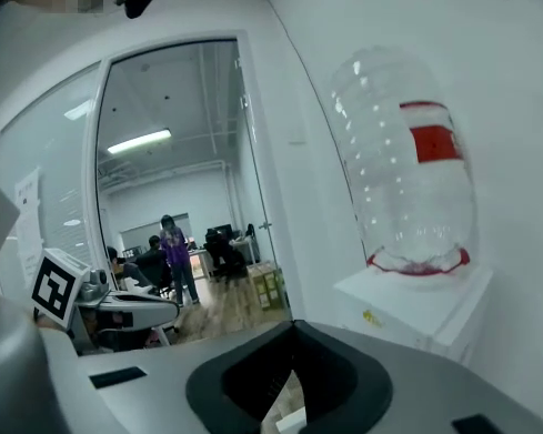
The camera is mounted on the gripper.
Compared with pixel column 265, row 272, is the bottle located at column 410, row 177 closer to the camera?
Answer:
yes
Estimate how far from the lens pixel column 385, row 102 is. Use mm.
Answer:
219 millimeters
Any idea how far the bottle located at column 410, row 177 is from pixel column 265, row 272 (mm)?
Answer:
1946 millimeters
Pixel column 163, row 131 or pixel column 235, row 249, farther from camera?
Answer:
pixel column 235, row 249
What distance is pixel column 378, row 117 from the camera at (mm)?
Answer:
240 millimeters
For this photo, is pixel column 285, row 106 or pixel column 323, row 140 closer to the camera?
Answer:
pixel column 323, row 140
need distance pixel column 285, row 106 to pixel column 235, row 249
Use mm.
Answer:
3380 millimeters
